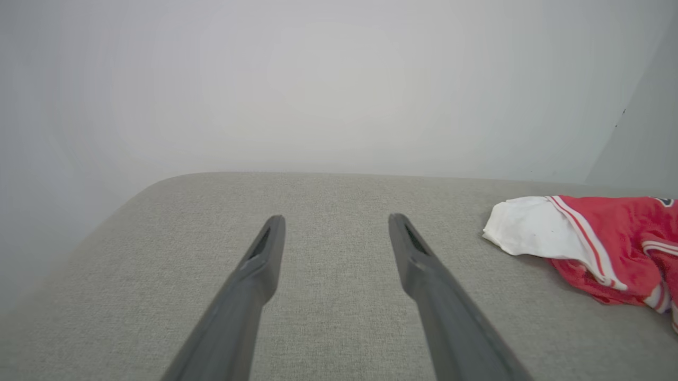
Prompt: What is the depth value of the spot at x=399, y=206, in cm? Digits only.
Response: 37.0

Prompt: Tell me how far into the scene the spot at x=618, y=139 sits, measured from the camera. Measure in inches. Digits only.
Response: 27.8

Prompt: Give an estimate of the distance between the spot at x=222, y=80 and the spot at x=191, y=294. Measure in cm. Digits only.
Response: 44.3

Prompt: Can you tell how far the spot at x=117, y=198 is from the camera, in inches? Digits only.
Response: 25.6

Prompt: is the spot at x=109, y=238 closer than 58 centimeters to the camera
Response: yep

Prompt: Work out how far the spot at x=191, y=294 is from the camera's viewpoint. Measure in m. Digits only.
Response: 0.239

